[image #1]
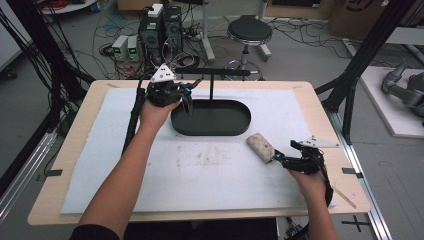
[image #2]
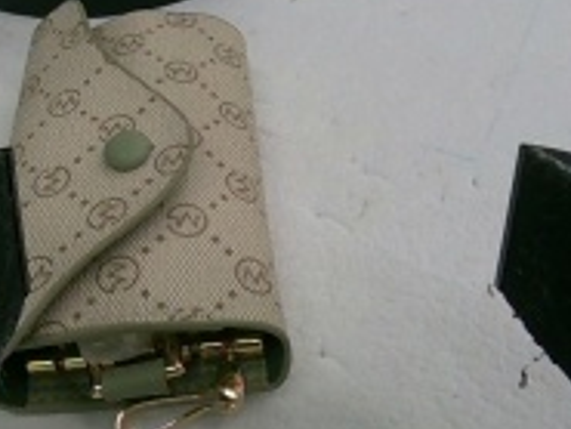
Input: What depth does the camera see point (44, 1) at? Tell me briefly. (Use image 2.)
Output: About 21.9 centimetres.
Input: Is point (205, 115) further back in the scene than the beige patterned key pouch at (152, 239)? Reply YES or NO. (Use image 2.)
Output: YES
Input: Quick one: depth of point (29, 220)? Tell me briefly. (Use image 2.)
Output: Looks like 13.2 centimetres.
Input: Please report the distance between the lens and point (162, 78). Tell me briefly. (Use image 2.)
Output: Approximately 16.4 centimetres.
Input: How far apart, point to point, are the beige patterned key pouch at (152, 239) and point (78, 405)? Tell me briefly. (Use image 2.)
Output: Somewhere around 3.8 centimetres.
